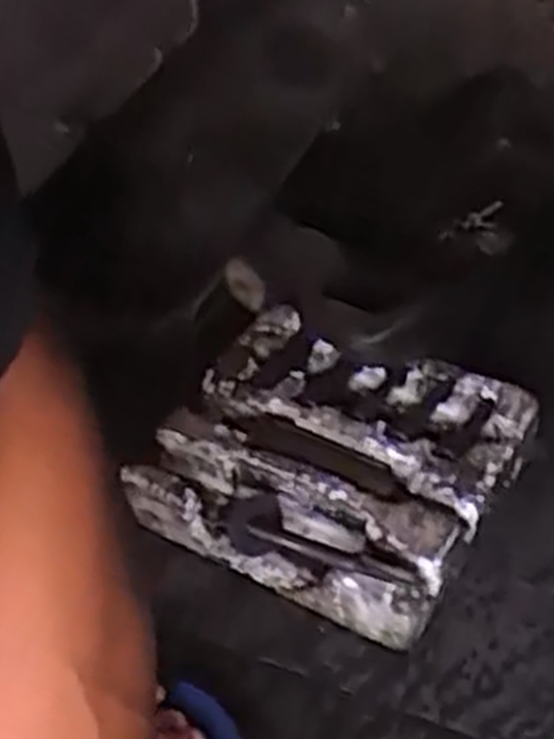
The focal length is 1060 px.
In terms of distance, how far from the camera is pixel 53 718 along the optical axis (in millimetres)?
348

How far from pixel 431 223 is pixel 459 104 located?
0.414 ft

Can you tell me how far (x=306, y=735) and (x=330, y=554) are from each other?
105 mm

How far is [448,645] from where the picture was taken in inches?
24.52

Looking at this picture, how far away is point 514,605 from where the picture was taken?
0.64 metres

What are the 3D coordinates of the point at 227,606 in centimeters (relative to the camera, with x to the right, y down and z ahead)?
(-3.1, 15.0, 65.7)

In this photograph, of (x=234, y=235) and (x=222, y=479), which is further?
(x=234, y=235)

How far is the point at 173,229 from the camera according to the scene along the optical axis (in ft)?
2.75

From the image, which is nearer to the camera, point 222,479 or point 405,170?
point 222,479

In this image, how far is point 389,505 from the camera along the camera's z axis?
0.64 meters

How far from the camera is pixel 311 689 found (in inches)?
24.09

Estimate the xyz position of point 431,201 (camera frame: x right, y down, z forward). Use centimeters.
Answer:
(14.2, -15.2, 98.0)

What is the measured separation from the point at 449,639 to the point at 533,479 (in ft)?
0.51

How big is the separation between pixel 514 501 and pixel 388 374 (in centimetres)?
12.3

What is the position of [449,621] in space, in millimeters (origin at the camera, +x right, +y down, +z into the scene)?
(107, 156, 636)

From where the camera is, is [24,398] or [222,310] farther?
[222,310]

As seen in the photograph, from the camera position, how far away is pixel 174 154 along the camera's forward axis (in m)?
0.86

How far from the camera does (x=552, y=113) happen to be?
2.986 ft

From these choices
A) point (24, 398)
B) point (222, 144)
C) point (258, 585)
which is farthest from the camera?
point (222, 144)

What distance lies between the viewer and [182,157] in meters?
0.85

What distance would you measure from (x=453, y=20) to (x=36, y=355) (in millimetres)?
1049

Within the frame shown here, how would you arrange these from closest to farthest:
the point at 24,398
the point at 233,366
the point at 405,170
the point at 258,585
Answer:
1. the point at 24,398
2. the point at 258,585
3. the point at 233,366
4. the point at 405,170

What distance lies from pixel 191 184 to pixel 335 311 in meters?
0.18
